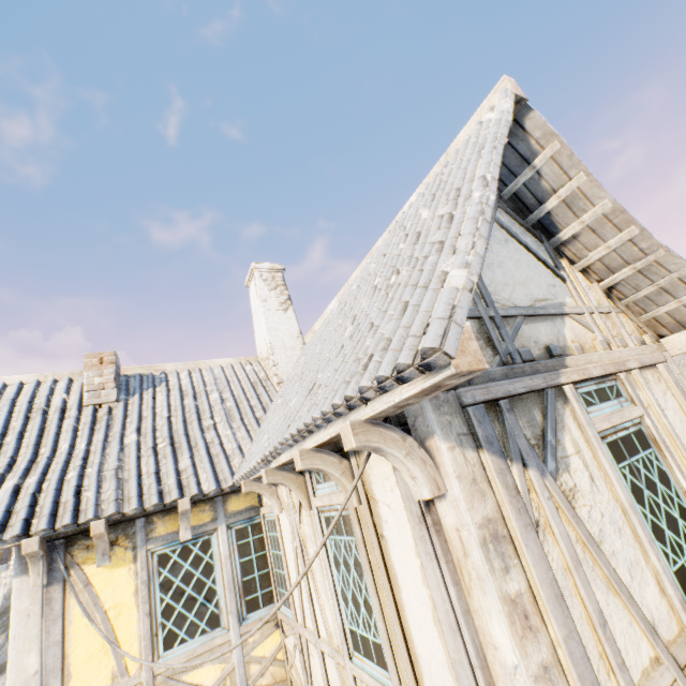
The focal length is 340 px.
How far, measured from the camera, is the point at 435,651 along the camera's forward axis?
2199 millimetres

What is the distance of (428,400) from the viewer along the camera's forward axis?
2283 mm

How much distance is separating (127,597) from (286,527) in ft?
7.52

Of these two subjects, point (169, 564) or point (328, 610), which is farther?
point (169, 564)

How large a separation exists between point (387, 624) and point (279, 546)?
2.77 metres

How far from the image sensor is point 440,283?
1954 millimetres

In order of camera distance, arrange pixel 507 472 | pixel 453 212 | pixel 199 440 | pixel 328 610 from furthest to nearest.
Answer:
pixel 199 440 > pixel 328 610 > pixel 453 212 > pixel 507 472

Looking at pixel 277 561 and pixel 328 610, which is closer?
pixel 328 610

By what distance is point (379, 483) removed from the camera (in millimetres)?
2633

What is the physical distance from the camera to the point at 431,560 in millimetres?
2123

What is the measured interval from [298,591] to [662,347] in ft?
18.3

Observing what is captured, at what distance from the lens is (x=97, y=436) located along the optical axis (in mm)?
5766

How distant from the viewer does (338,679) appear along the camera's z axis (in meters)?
3.51

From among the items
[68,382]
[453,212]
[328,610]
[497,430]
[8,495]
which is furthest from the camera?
[68,382]

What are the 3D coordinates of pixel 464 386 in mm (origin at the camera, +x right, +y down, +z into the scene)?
(913, 326, 2574)

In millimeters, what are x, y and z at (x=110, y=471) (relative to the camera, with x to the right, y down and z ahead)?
(-3441, 1899, 5086)

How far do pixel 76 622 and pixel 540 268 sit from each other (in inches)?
281

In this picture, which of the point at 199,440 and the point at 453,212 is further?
the point at 199,440

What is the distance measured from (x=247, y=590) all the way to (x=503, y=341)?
5.14m

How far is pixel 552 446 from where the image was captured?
2.57 meters

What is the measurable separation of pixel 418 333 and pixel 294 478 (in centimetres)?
278

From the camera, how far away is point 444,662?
2137mm

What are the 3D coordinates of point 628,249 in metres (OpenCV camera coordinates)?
(3.36, -1.10, 4.04)
